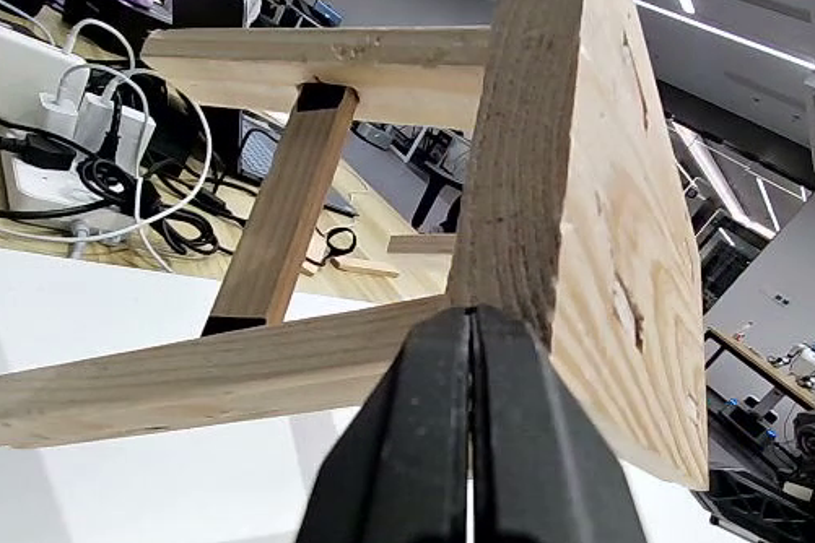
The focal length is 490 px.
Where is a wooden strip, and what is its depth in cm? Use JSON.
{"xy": [322, 363], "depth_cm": 12.9}
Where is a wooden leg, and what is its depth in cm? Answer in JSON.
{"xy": [261, 277], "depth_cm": 19.4}
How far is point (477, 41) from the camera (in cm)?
17.8
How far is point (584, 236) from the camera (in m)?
0.116
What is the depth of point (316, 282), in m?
0.647
